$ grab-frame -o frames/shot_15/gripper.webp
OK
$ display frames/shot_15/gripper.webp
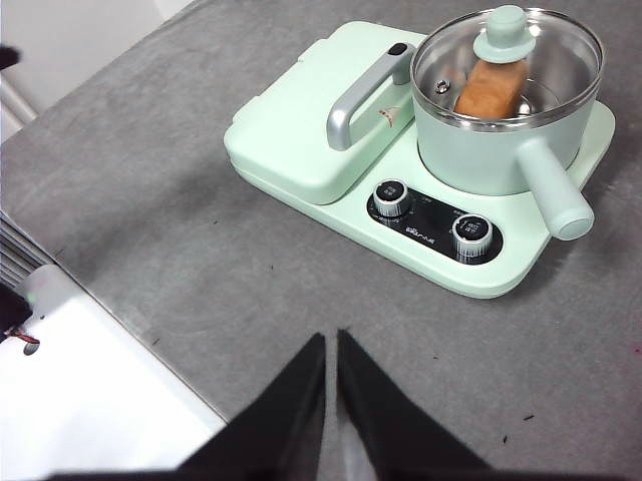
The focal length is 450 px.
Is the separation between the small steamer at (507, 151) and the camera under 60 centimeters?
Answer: Yep.
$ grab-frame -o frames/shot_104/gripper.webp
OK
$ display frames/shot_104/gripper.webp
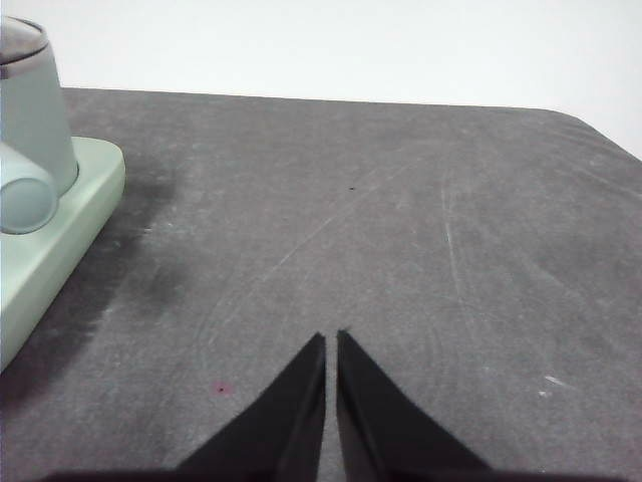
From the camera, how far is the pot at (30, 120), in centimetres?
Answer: 26.0
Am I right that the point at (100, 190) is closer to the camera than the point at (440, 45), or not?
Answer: Yep.
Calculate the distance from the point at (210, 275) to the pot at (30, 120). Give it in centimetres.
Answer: 14.3
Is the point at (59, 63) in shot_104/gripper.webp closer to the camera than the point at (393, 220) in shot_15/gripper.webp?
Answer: Nope.
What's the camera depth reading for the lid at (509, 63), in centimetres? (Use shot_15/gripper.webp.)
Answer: 38.3
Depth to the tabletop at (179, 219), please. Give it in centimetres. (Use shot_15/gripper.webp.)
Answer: 57.3
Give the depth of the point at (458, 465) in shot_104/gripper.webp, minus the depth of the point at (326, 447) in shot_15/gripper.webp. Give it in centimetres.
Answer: -31.4
